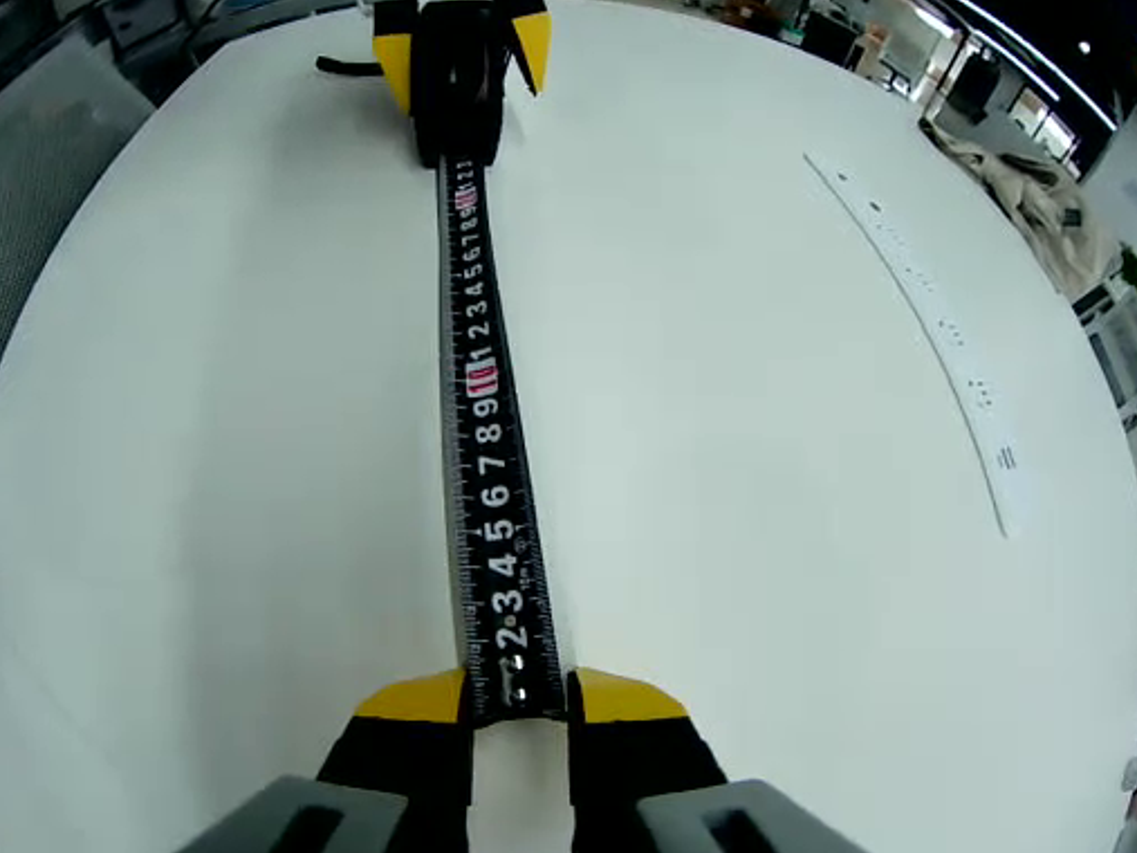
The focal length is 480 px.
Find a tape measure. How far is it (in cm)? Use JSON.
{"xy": [512, 663], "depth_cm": 11.5}
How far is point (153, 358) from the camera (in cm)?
16.1
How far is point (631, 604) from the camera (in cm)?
13.8
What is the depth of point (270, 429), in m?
0.152
